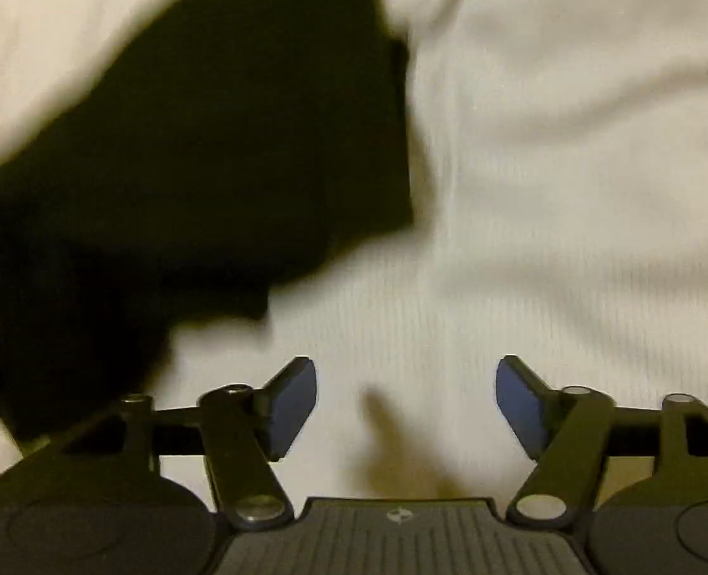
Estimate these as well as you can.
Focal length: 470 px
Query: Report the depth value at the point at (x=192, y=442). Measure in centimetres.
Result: 8.6 centimetres.
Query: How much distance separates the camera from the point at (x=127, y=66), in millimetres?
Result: 253 millimetres.
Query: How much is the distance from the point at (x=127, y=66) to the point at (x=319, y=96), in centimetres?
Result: 15.0 centimetres.
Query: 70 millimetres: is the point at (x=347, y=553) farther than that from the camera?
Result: No.
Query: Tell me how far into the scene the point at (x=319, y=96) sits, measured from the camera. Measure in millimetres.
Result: 203 millimetres.
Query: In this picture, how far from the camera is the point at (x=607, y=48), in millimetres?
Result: 148 millimetres.
